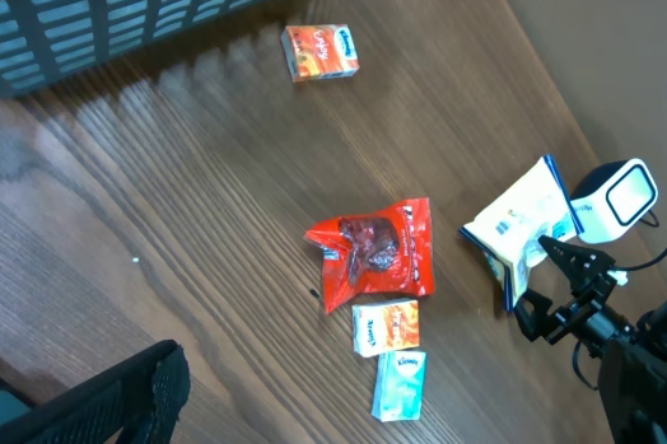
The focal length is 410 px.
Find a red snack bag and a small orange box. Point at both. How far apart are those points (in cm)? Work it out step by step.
Red snack bag: at (374, 244), depth ≈ 42.5 cm
Small orange box: at (318, 45), depth ≈ 43.6 cm
Difference across the image ≈ 21.9 cm
Depth difference = 43.6 - 42.5 = 1.1 cm
Distance = √(difference across the image² + depth difference²) = √(21.9² + 1.1²) = 21.9 cm
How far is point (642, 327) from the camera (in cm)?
47.6
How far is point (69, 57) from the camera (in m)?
0.286
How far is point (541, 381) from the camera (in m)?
0.596
